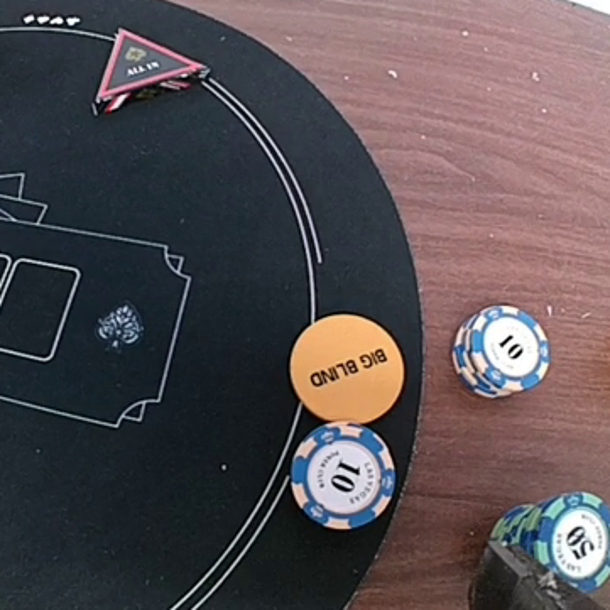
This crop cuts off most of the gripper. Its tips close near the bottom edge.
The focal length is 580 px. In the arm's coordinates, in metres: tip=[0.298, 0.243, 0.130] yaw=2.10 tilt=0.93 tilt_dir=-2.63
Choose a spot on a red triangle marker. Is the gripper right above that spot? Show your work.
Red triangle marker: at (142, 68)
Where the gripper would land: (235, 585)
Offset right in the image ~ -0.050 m
Offset up in the image ~ 0.260 m
Image right, in the arm's axes = (cos(yaw), sin(yaw)) = (cos(2.10), sin(2.10)) = (-0.505, 0.863)
Image up, in the arm's axes = (-sin(yaw), cos(yaw)) = (-0.863, -0.505)
Move = offset right * image right + offset up * image up = -0.050 * (-0.505, 0.863) + 0.260 * (-0.863, -0.505) = (-0.199, -0.174) m
New position = tip + move = (0.298, 0.243) + (-0.199, -0.174) = (0.099, 0.069) m
Length of the move = sqrt((-0.199)**2 + (-0.174)**2) = 0.264 m
Lined up (within 0.02 m)? 0.264 >= 0.02, so no
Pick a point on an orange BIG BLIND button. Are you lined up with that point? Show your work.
Orange BIG BLIND button: at (345, 367)
Where the gripper would land: (235, 585)
Offset right in the image ~ 0.046 m
Offset up in the image ~ 0.087 m
Image right, in the arm's axes = (cos(yaw), sin(yaw)) = (cos(2.10), sin(2.10)) = (-0.505, 0.863)
Image up, in the arm's axes = (-sin(yaw), cos(yaw)) = (-0.863, -0.505)
Move = offset right * image right + offset up * image up = 0.046 * (-0.505, 0.863) + 0.087 * (-0.863, -0.505) = (-0.098, -0.004) m
New position = tip + move = (0.298, 0.243) + (-0.098, -0.004) = (0.200, 0.239) m
Length of the move = sqrt((-0.098)**2 + (-0.004)**2) = 0.098 m
Lined up (within 0.02 m)? 0.098 >= 0.02, so no
